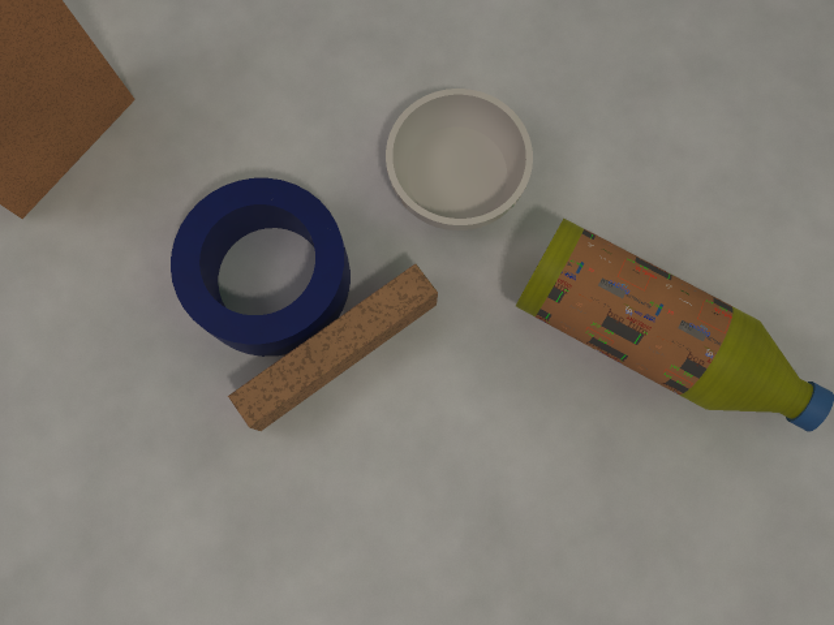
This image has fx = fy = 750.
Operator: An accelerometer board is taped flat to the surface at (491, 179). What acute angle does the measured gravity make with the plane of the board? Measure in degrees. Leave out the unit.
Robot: 90
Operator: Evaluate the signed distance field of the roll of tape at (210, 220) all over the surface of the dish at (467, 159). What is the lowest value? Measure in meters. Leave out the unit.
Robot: 0.048
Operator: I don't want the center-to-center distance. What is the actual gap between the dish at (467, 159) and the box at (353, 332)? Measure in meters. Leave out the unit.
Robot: 0.033
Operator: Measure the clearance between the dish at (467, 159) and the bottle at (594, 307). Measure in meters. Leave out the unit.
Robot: 0.033
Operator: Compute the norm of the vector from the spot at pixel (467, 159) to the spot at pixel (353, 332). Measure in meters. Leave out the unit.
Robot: 0.162
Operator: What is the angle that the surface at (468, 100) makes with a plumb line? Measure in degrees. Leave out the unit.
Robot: 8
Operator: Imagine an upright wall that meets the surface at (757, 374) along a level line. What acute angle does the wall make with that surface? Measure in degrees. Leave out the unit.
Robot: 60
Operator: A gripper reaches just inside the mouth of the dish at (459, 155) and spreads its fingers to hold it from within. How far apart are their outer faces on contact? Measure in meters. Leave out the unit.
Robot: 0.093
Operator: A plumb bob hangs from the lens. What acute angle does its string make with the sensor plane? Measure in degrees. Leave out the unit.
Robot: 77
